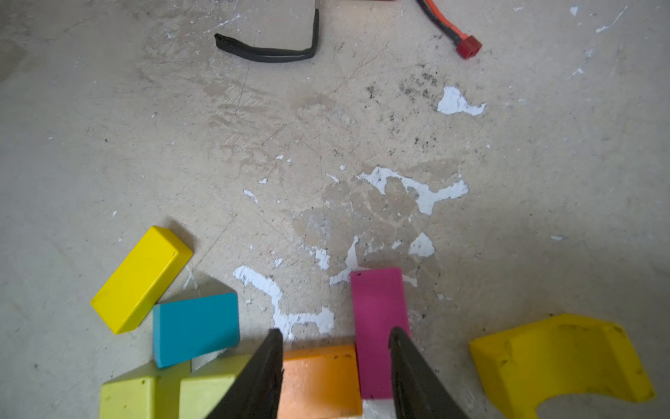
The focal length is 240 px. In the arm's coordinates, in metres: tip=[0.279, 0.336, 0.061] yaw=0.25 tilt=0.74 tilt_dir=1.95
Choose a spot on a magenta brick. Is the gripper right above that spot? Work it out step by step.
Magenta brick: at (379, 326)
Going straight down, the gripper lands at: (341, 320)
Error right in the picture ≈ 0.022 m
Error up in the picture ≈ 0.000 m
Picture right, in the arm's axes = (cos(yaw), sin(yaw)) = (cos(0.25), sin(0.25)) = (0.969, 0.247)
Picture up, in the arm's axes = (-sin(yaw), cos(yaw)) = (-0.247, 0.969)
Move = error right × picture right + error up × picture up = 0.022 × (0.969, 0.247) + 0.000 × (-0.247, 0.969) = (0.021, 0.005) m
New position = tip + move = (0.279, 0.336) + (0.021, 0.005) = (0.300, 0.341) m
Distance to move = √(0.021² + 0.005²) = 0.022 m
Lined up (within 0.02 m)? 0.022 ≥ 0.02, so no
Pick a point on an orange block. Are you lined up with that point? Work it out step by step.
Orange block: at (318, 381)
Going straight down, the gripper lands at: (341, 320)
Error right in the picture ≈ -0.011 m
Error up in the picture ≈ -0.026 m
Picture right, in the arm's axes = (cos(yaw), sin(yaw)) = (cos(0.25), sin(0.25)) = (0.969, 0.247)
Picture up, in the arm's axes = (-sin(yaw), cos(yaw)) = (-0.247, 0.969)
Move = error right × picture right + error up × picture up = -0.011 × (0.969, 0.247) + (-0.026) × (-0.247, 0.969) = (-0.004, -0.028) m
New position = tip + move = (0.279, 0.336) + (-0.004, -0.028) = (0.275, 0.308) m
Distance to move = √((-0.004)² + (-0.028)²) = 0.028 m
Lined up (within 0.02 m)? 0.028 ≥ 0.02, so no
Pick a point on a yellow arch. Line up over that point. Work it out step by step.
Yellow arch: at (558, 359)
Going straight down, the gripper lands at: (341, 320)
Error right in the picture ≈ 0.109 m
Error up in the picture ≈ -0.013 m
Picture right, in the arm's axes = (cos(yaw), sin(yaw)) = (cos(0.25), sin(0.25)) = (0.969, 0.247)
Picture up, in the arm's axes = (-sin(yaw), cos(yaw)) = (-0.247, 0.969)
Move = error right × picture right + error up × picture up = 0.109 × (0.969, 0.247) + (-0.013) × (-0.247, 0.969) = (0.109, 0.014) m
New position = tip + move = (0.279, 0.336) + (0.109, 0.014) = (0.388, 0.350) m
Distance to move = √(0.109² + 0.014²) = 0.110 m
Lined up before moving (within 0.02 m)? 0.110 ≥ 0.02, so no
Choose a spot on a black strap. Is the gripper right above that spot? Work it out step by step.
Black strap: at (268, 52)
Going straight down, the gripper lands at: (341, 320)
Error right in the picture ≈ -0.054 m
Error up in the picture ≈ 0.182 m
Picture right, in the arm's axes = (cos(yaw), sin(yaw)) = (cos(0.25), sin(0.25)) = (0.969, 0.247)
Picture up, in the arm's axes = (-sin(yaw), cos(yaw)) = (-0.247, 0.969)
Move = error right × picture right + error up × picture up = -0.054 × (0.969, 0.247) + 0.182 × (-0.247, 0.969) = (-0.097, 0.163) m
New position = tip + move = (0.279, 0.336) + (-0.097, 0.163) = (0.182, 0.499) m
Distance to move = √((-0.097)² + 0.163²) = 0.190 m
Lined up (within 0.02 m)? 0.190 ≥ 0.02, so no
